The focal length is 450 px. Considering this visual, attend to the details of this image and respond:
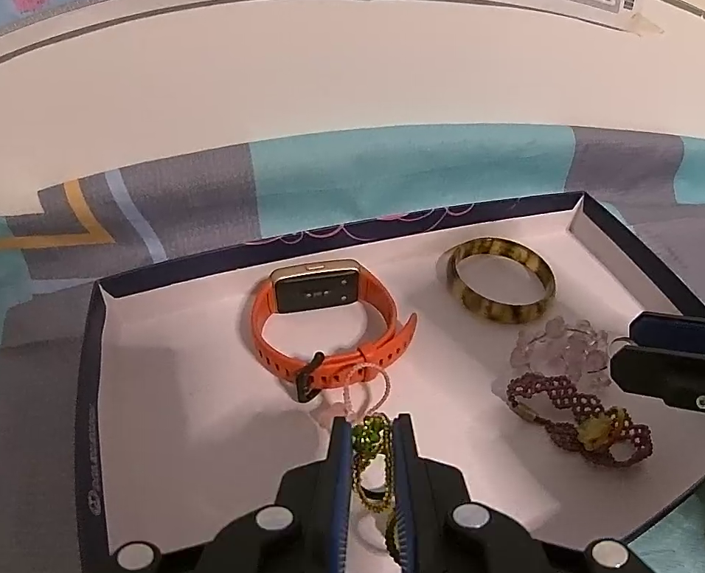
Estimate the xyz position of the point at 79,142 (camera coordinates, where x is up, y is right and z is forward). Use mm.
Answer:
(92, -171, 237)

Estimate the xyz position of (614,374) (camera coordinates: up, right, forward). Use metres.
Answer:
(-0.031, 0.094, 0.142)

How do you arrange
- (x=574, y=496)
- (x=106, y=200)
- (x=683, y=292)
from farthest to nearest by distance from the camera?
1. (x=106, y=200)
2. (x=683, y=292)
3. (x=574, y=496)

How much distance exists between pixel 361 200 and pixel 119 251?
0.548 ft

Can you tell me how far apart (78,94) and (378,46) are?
0.189 meters

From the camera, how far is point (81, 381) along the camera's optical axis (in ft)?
0.505

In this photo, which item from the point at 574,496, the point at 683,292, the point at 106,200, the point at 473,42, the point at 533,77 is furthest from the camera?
the point at 533,77

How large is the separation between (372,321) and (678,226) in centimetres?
28.1

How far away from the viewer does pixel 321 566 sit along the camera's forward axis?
0.065 m

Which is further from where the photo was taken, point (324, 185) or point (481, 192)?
point (481, 192)

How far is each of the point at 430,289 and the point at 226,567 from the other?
0.191m

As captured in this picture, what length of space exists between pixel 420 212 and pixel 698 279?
214 mm

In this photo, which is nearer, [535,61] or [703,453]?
[703,453]

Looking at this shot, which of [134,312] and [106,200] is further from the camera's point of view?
[106,200]

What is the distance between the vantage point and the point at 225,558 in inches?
2.41

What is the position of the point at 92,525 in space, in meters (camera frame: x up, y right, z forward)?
(-0.077, -0.087, 0.116)

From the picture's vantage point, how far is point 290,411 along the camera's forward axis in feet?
0.590

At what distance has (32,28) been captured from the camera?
7.17 inches

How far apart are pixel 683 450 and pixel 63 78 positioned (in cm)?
38.8

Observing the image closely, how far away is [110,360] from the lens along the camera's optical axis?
186 millimetres

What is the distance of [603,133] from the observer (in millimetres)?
340

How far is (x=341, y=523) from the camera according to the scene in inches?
3.00

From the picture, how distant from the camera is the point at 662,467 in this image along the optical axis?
0.156 metres
